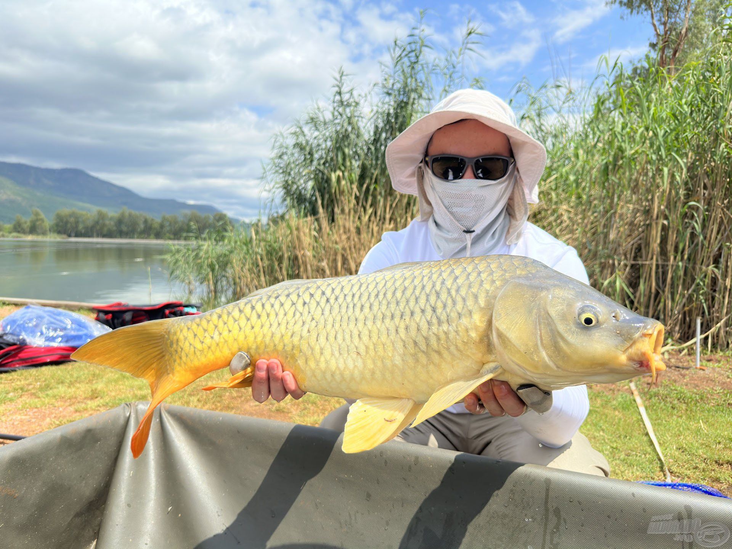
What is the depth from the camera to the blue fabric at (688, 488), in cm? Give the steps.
Edge pixels: (636, 481), (727, 497)
Physical size across the line of sight ≈ 23.2 cm
Size in pixels = sqrt((727 - 636)^2 + (497 - 481)^2) = 92 px
Focal length ≈ 520 px
Depth = focal length * physical size / size in pixels = 520 * 23.2 / 92 = 131.1 cm
